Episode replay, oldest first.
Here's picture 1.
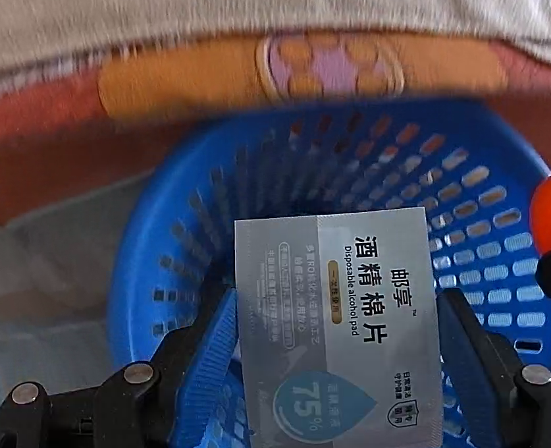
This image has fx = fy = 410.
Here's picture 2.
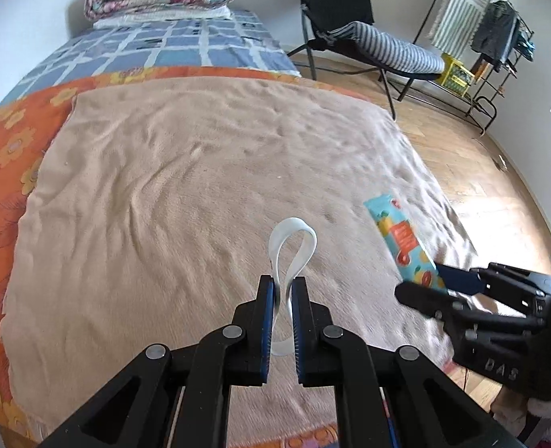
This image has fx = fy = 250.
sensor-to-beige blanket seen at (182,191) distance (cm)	24.6
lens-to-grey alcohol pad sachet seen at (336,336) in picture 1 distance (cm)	11.0
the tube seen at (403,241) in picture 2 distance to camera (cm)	15.9
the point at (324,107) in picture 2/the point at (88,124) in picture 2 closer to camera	point at (88,124) in picture 2
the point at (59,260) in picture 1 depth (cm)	39.4
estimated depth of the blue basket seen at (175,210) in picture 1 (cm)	18.8
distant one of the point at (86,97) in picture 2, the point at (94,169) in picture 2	point at (86,97) in picture 2
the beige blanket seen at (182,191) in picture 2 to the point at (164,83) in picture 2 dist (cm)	24.5
